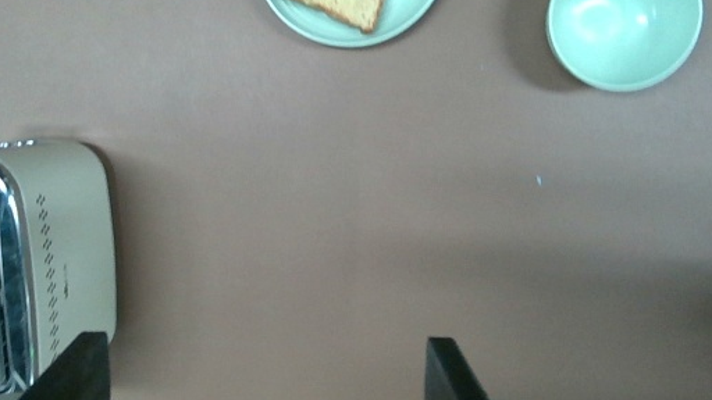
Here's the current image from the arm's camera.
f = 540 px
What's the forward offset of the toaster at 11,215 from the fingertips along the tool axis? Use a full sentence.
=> The toaster at 11,215 lies ahead of the gripper tips, along the gripper axis, by 10.8 in.
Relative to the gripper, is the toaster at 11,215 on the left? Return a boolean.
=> True
